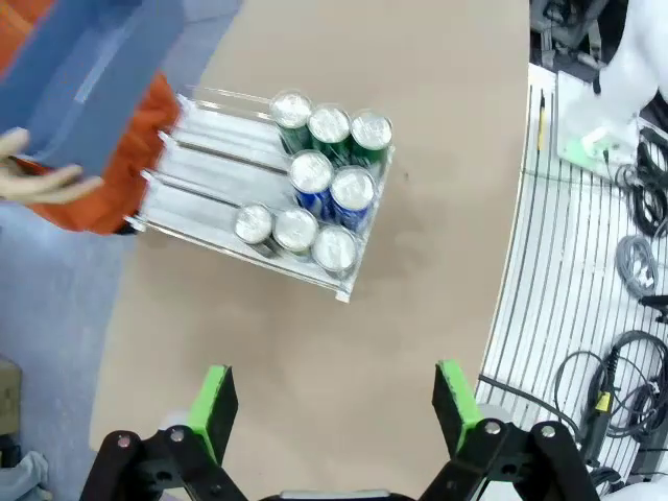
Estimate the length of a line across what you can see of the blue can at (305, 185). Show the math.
Actual size ~ 4.3 cm
Endpoints: (292, 185), (328, 186)
Size in pixels = sqrt((328 - 292)**2 + (186 - 185)**2) = 36 px
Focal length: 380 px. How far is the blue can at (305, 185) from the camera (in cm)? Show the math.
Distance = focal length * actual size / size in pixels = 380 * 4.3 / 36 = 45.4 cm
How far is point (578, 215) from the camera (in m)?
0.687
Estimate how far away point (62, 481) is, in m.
1.289
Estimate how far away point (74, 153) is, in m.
0.309
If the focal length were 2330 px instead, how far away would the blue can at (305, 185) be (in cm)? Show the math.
Distance = focal length * actual size / size in pixels = 2330 * 4.3 / 36 = 278.3 cm
